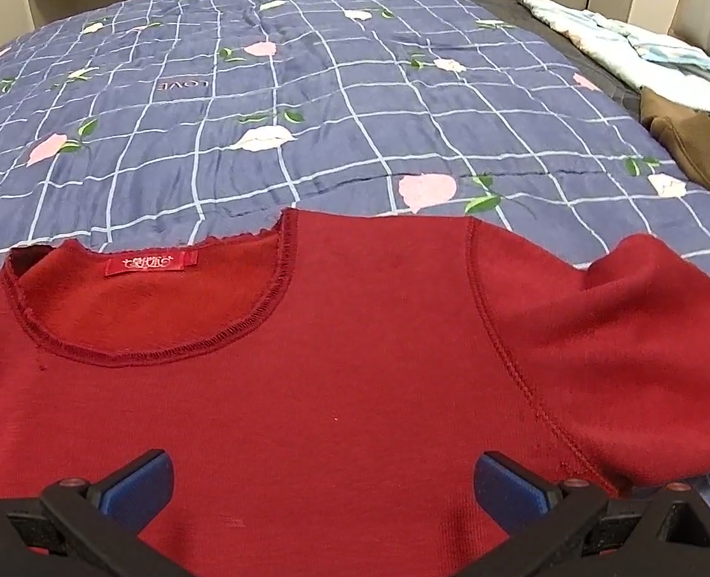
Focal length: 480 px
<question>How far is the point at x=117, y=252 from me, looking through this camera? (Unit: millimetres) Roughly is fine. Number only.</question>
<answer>296</answer>
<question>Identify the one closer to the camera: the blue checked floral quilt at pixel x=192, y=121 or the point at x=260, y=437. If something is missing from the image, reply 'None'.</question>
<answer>point at x=260, y=437</answer>
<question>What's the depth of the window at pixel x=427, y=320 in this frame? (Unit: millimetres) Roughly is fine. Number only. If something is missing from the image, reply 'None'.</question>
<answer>None</answer>
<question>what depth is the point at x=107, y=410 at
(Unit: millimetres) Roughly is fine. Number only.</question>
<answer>201</answer>
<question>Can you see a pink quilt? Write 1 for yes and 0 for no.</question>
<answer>0</answer>
